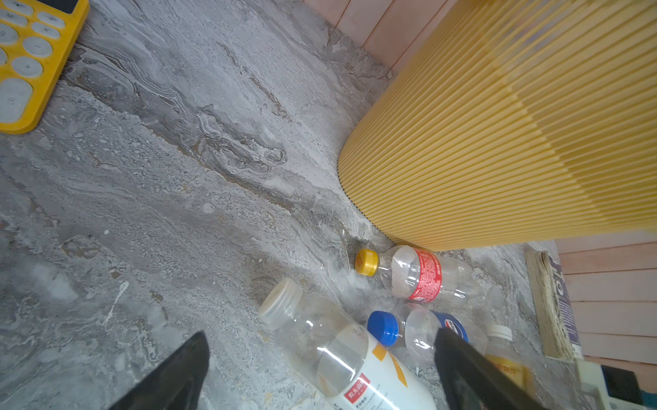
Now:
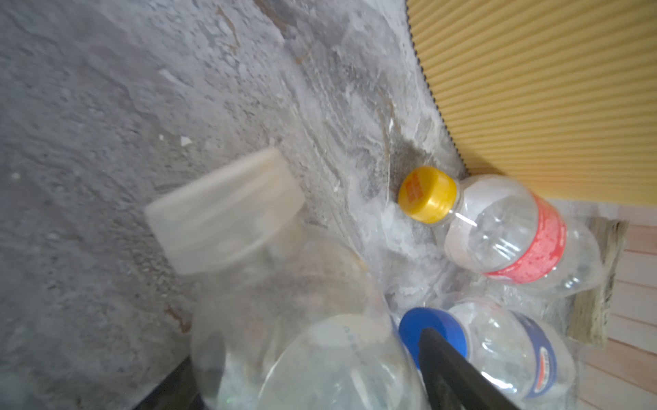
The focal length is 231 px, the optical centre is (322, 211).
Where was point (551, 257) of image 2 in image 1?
[436, 281]
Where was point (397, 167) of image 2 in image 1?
[351, 251]
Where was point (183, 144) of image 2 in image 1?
[259, 261]
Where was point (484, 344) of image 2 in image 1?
[412, 334]
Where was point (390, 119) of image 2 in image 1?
[342, 229]
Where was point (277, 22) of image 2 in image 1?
[287, 208]
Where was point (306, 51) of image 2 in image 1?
[299, 214]
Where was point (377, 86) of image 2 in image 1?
[332, 218]
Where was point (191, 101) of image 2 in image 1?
[261, 245]
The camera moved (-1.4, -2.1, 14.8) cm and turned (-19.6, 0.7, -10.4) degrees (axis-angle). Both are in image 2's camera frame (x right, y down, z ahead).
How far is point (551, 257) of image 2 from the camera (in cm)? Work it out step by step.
Same point in image 1: (436, 281)
Lens distortion: small
Corrected for the turn = (436, 281) rotated by (19.6, -0.7, 10.4) degrees = (420, 218)
Disparity in x = 420 - 551 = -131 px
Pixels from centre = 420 - 322 = 98 px
Depth = (focal length * move right - pixels from centre * move ahead) / disparity = (231 * (-1.4) - 98 * 14.8) / (-131) = (-323.4 - 1450.4) / (-131) = -1773.8 / (-131) = 13.5 cm
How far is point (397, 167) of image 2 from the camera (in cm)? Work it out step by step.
Same point in image 1: (351, 251)
Lens distortion: small
Corrected for the turn = (351, 251) rotated by (19.6, -0.7, 10.4) degrees = (348, 176)
Disparity in x = 348 - 397 = -49 px
Pixels from centre = 348 - 322 = 26 px
Depth = (focal length * move right - pixels from centre * move ahead) / disparity = (231 * (-1.4) - 26 * 14.8) / (-49) = (-323.4 - 384.8) / (-49) = -708.2 / (-49) = 14.5 cm
